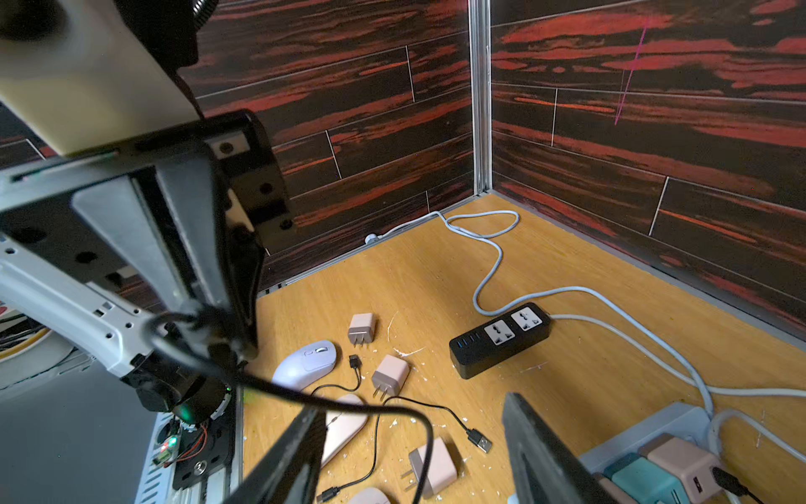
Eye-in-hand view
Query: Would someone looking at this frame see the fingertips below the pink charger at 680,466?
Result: No.
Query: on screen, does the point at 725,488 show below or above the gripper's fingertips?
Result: In the shot, the point at 725,488 is below the gripper's fingertips.
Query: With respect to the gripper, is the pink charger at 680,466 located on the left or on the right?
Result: Easy: right.
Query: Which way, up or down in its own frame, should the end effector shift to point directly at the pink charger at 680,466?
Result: Move the gripper down.
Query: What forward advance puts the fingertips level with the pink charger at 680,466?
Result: Something like 3.1 inches.
